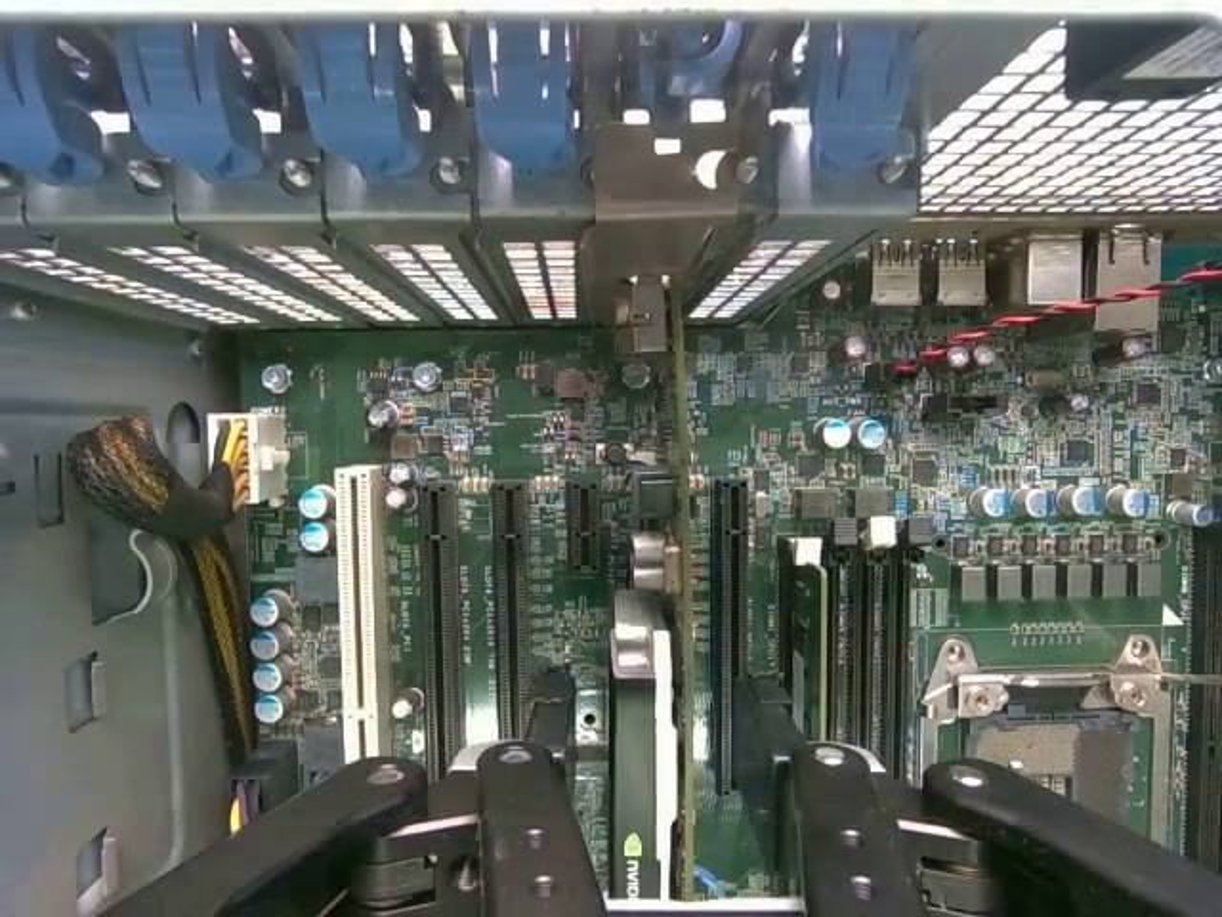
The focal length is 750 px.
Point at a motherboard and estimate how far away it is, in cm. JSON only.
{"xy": [944, 549], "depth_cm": 21.9}
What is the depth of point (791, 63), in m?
0.097
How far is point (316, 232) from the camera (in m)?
0.108
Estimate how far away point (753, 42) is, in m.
0.095
